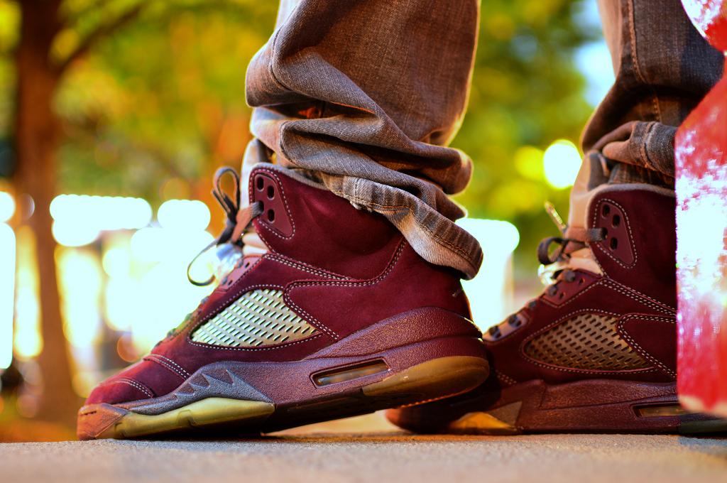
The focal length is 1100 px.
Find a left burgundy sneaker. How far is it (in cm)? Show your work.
Location: (299, 328)
Opposite edges: (81, 410), (456, 275)
Size in the image = sqrt((456 - 81)**2 + (410 - 275)**2) = 399 px
Actual size ~ 28.4 cm
Distance = focal length * actual size / size in the image = 1100 * 28.4 / 399 = 78.3 cm
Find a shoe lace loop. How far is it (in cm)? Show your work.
Location: (232, 219)
Opposite edges: (204, 285), (239, 176)
Size in the image = sqrt((239 - 204)**2 + (285 - 176)**2) = 114 px
Actual size ~ 9.0 cm
Distance = focal length * actual size / size in the image = 1100 * 9.0 / 114 = 86.8 cm
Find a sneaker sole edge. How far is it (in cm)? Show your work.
Location: (290, 414)
Opposite edges: (77, 431), (487, 373)
Size in the image = sqrt((487 - 77)**2 + (431 - 373)**2) = 414 px
Actual size ~ 28.9 cm
Distance = focal length * actual size / size in the image = 1100 * 28.9 / 414 = 76.8 cm
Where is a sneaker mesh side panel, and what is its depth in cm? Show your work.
Location: (254, 322)
Opposite edges: (194, 329), (311, 325)
Size in the image = sqrt((311 - 194)**2 + (329 - 325)**2) = 117 px
Actual size ~ 8.5 cm
Distance = focal length * actual size / size in the image = 1100 * 8.5 / 117 = 79.9 cm
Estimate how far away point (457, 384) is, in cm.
74.6
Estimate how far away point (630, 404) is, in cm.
79.5
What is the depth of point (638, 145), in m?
0.794
